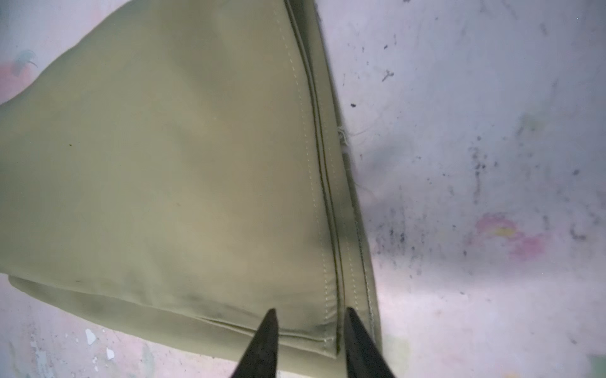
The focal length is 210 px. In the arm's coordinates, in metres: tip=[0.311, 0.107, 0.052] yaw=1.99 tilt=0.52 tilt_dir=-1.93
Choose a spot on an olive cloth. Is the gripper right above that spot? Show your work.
Olive cloth: at (180, 215)
Spot straight below the gripper: (329, 279)
Error right in the picture: about -0.104 m
Error up in the picture: about 0.032 m
Picture right, in the arm's axes = (cos(yaw), sin(yaw)) = (cos(1.99), sin(1.99)) = (-0.407, 0.913)
Picture up, in the arm's axes = (-sin(yaw), cos(yaw)) = (-0.913, -0.407)
Move = error right * picture right + error up * picture up = -0.104 * (-0.407, 0.913) + 0.032 * (-0.913, -0.407) = (0.013, -0.108) m
Goal = tip + move = (0.311, 0.107) + (0.013, -0.108) = (0.324, -0.001) m
Length of the move = sqrt(0.013^2 + (-0.108)^2) = 0.109 m
Lined up (within 0.02 m)? 0.109 >= 0.02, so no
